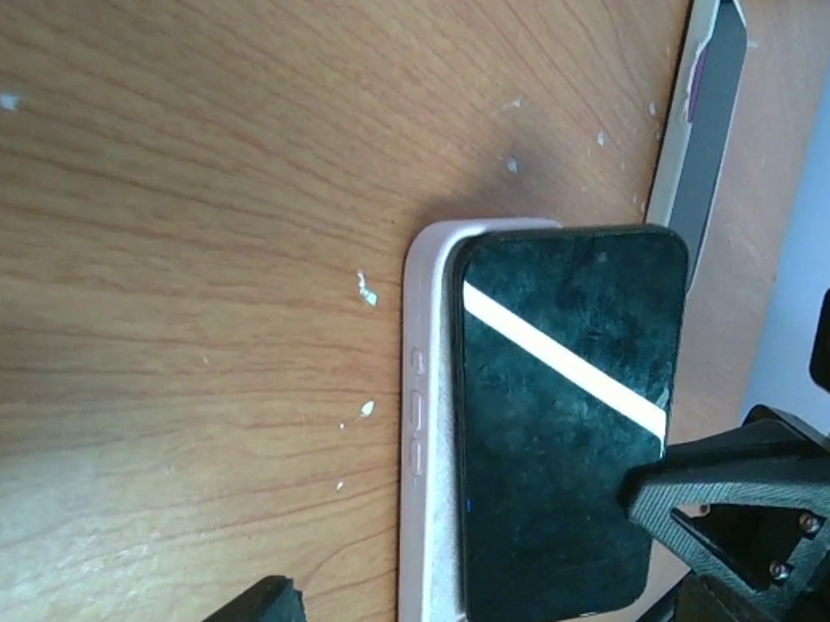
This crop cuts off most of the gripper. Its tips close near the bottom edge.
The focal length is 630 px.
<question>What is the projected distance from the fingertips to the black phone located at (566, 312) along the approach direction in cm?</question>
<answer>10.2 centimetres forward.</answer>
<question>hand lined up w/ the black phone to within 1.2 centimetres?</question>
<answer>No.</answer>
